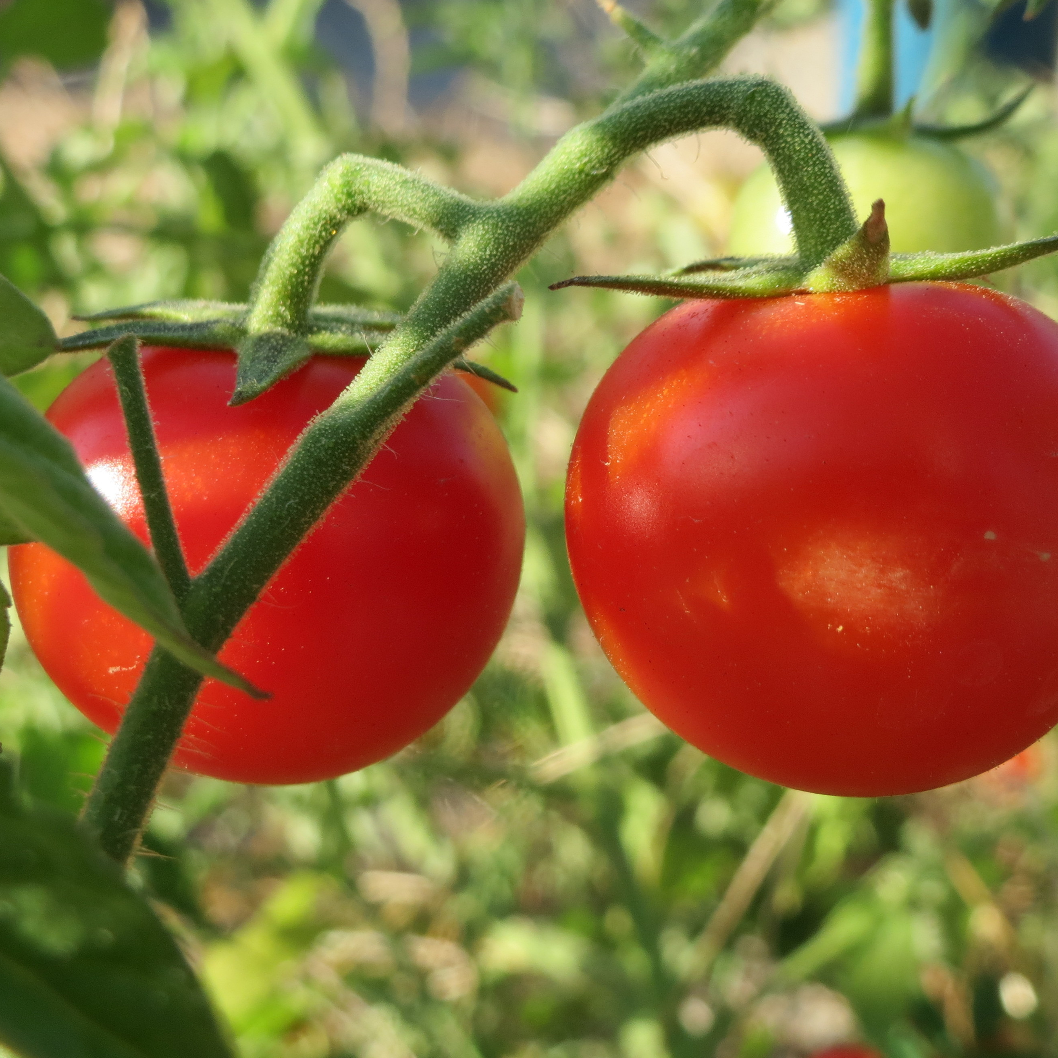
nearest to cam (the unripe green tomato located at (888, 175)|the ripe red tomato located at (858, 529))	The ripe red tomato.
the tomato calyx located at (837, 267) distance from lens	142 millimeters.
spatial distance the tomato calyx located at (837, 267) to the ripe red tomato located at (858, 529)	24 millimeters.
